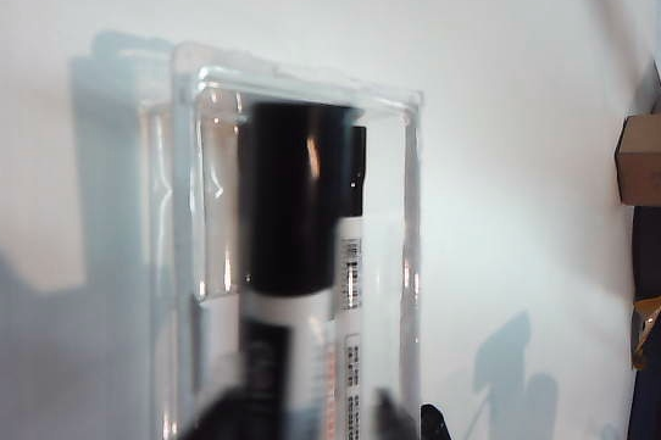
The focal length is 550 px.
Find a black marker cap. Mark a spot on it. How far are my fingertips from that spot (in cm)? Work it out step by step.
Where the fingertips would meet: at (306, 409), depth ~ 9.5 cm
Black marker cap: at (294, 143), depth ~ 16.1 cm
Forward = object depth - fingertip depth = 16.1 - 9.5 = 6.6 cm
Right of the fingertips ~ -1.0 cm
Down from the fingertips ~ -5.1 cm
Straight-line distance = sqrt(forward**2 + right**2 + down**2) = sqrt(6.6**2 + (-1.0)**2 + (-5.1)**2) = 8.4 cm
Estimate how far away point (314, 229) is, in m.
0.165
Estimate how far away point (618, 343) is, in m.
0.557
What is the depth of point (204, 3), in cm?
15.6
